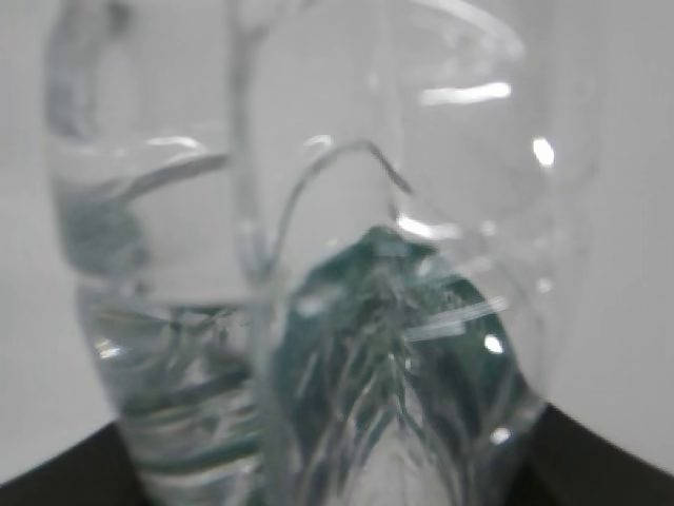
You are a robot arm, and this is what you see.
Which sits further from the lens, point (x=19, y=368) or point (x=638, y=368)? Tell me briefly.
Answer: Looks like point (x=638, y=368).
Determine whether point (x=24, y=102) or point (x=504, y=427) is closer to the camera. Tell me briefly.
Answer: Closer: point (x=504, y=427)
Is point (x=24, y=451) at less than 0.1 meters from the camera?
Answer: no
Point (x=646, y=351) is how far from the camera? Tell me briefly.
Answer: I'd estimate 0.310 meters.
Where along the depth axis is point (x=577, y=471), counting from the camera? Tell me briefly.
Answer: It's 0.065 meters away.
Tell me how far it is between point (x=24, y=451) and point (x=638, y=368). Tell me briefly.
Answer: The distance is about 0.335 meters.
